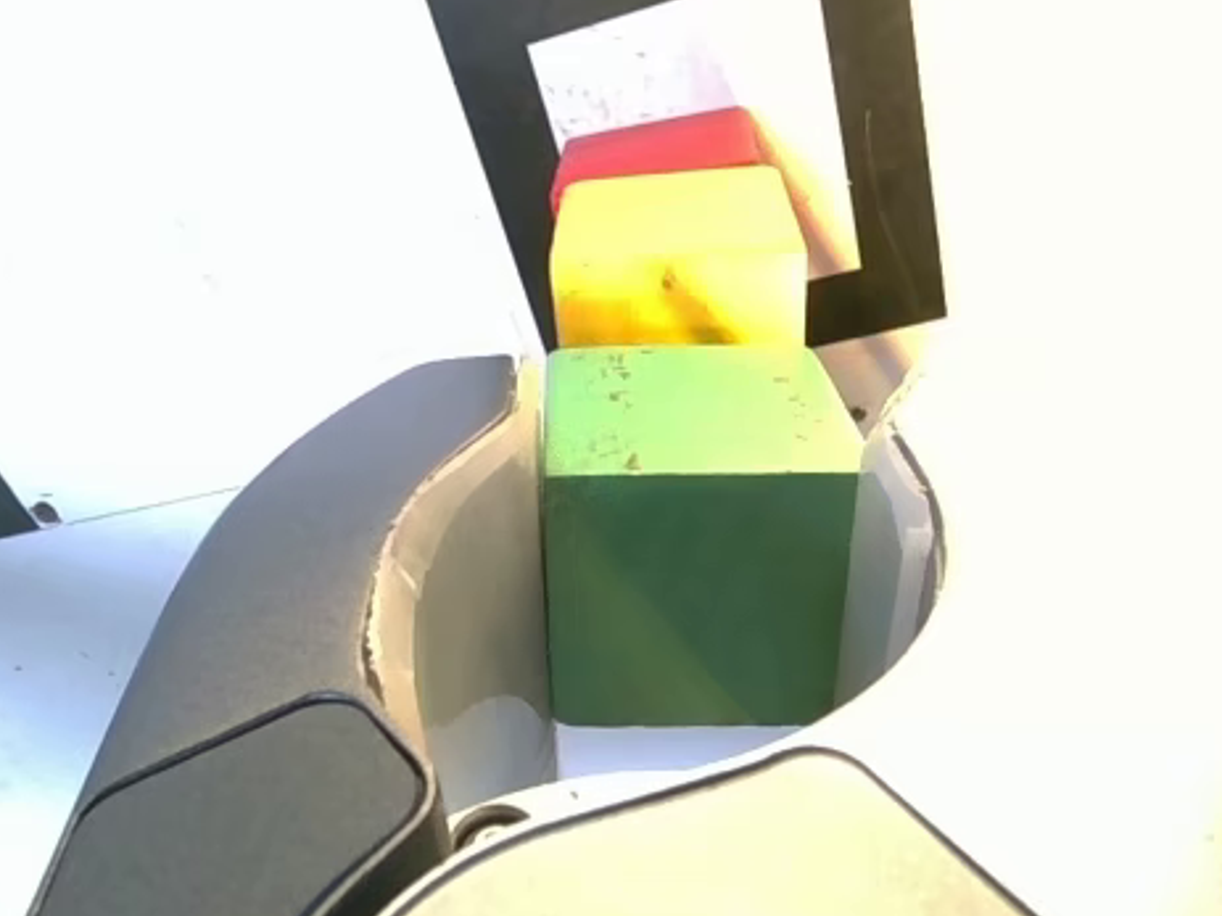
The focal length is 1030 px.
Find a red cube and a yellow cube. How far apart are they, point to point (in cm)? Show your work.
Red cube: pixel (650, 151), depth ≈ 21.3 cm
Yellow cube: pixel (676, 267), depth ≈ 16.1 cm
Offset in the image plane ≈ 3.4 cm
Depth offset = 21.3 - 16.1 = 5.2 cm
Distance = √(offset in the image plane² + depth offset²) = √(3.4² + 5.2²) = 6.2 cm
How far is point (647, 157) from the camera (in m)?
0.21
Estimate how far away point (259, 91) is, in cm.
23.5
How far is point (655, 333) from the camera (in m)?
0.17
